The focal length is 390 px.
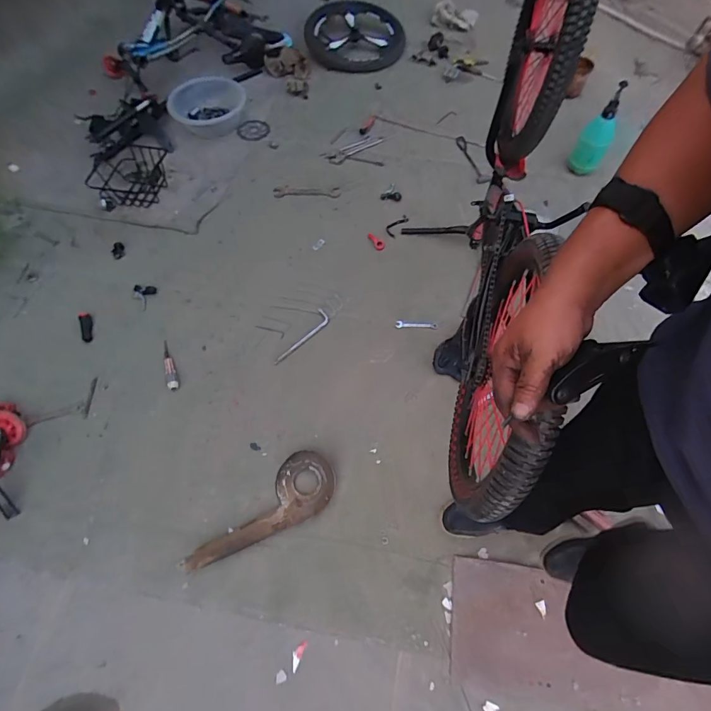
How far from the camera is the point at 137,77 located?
1.88 metres

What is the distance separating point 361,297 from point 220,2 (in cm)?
207.4

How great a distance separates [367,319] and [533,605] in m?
0.91

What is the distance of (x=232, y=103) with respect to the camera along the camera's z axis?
6.116 feet

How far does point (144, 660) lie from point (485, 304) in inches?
42.60

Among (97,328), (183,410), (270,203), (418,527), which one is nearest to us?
(418,527)

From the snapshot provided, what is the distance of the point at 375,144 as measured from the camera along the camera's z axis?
167.0 cm

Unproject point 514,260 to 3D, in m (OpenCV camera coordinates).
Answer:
(0.288, -0.171, 0.699)

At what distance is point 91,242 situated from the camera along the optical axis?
4.815 ft

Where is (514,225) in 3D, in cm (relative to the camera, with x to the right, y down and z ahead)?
(32.1, -26.2, 78.0)

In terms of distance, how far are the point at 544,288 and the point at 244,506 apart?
964mm

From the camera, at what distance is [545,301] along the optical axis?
1.125 feet

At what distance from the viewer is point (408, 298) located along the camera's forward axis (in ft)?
4.40

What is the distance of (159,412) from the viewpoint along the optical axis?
1.14 metres

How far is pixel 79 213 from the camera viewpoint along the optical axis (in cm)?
151.8

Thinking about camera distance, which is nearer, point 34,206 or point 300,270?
point 300,270

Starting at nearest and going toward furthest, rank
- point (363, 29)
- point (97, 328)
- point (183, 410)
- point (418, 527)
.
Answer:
1. point (418, 527)
2. point (183, 410)
3. point (97, 328)
4. point (363, 29)

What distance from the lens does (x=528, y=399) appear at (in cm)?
33.4

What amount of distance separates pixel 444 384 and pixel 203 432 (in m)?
0.73

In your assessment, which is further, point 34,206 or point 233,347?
point 34,206

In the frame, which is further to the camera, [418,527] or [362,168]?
[362,168]

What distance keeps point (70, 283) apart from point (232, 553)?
108.5 centimetres

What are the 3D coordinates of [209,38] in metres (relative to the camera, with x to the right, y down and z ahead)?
(-0.674, -1.463, 1.789)
